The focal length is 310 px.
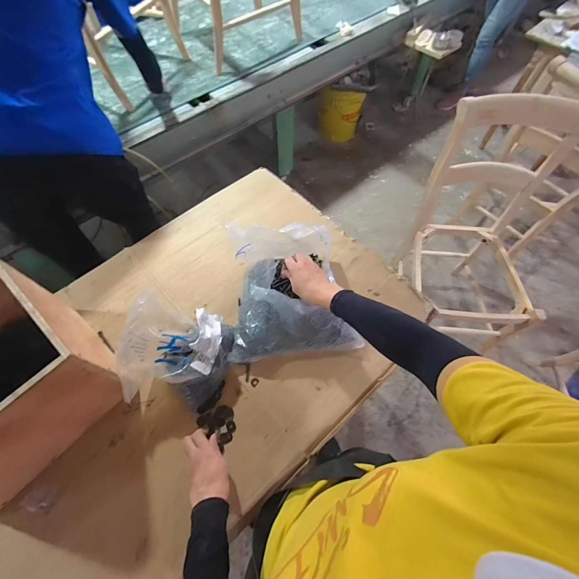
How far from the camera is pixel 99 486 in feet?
1.942

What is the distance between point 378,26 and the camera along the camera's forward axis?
1710 millimetres

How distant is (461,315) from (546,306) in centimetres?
73.9

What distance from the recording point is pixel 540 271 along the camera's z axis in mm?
1687

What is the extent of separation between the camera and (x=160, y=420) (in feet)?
2.083

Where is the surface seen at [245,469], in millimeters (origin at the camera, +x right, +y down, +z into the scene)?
(-85, 345, 594)

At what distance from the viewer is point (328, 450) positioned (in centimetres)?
131.5

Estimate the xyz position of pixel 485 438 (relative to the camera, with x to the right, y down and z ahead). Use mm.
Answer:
(153, 116, 241)

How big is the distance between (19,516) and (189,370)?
1.303 feet

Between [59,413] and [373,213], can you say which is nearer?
[59,413]

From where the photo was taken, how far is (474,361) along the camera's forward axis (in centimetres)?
32.2

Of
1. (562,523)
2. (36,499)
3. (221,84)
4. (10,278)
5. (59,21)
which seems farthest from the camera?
(221,84)

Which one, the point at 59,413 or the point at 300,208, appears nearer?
the point at 59,413

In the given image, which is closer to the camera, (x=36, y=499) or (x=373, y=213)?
(x=36, y=499)

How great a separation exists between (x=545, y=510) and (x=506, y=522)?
2.3 cm

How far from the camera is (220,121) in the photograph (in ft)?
4.673

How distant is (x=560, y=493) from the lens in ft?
0.572

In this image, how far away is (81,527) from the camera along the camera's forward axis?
56.6 centimetres

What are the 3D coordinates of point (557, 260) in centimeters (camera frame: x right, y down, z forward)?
(148.2, -16.2, 170.5)

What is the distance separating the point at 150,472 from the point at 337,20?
2.237 meters

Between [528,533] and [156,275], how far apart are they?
785 millimetres

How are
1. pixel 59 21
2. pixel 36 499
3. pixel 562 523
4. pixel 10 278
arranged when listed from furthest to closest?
pixel 59 21
pixel 36 499
pixel 10 278
pixel 562 523

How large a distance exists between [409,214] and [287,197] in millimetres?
1136
